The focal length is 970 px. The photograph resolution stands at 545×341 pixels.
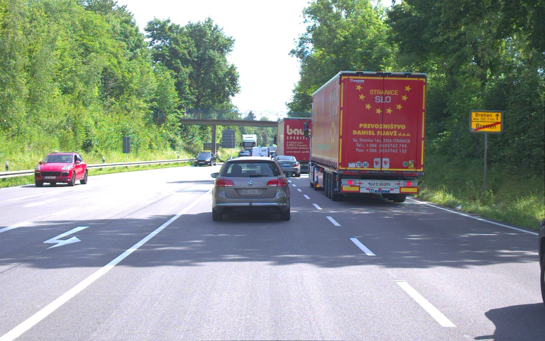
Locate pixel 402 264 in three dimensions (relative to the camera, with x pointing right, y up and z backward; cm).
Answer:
(185, -135, -1365)

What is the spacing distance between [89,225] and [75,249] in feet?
16.7

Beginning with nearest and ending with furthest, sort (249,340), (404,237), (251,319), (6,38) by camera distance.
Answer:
1. (249,340)
2. (251,319)
3. (404,237)
4. (6,38)

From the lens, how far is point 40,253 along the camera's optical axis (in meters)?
15.3

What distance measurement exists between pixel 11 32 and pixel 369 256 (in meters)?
61.5

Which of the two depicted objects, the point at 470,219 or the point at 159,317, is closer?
the point at 159,317

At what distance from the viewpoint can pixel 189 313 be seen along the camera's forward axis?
31.4 feet

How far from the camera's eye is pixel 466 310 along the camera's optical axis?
9752 mm

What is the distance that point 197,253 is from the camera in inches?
593

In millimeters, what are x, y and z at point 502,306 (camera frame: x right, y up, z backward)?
(2391, -1424, -10038)

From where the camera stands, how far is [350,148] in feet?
93.0

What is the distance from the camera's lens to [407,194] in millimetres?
30769

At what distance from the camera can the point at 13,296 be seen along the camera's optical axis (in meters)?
10.6

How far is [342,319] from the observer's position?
9.17 metres

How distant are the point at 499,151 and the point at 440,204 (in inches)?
471

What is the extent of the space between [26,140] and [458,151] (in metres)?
35.9

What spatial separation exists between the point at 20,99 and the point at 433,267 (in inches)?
2436

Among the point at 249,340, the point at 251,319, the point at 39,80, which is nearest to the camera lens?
the point at 249,340

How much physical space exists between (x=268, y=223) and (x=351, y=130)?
7686 millimetres

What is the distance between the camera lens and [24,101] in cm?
7085

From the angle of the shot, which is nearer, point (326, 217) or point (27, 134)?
point (326, 217)

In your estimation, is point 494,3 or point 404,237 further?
point 494,3

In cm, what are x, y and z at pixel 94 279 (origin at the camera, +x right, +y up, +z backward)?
(-216, -137, -1195)
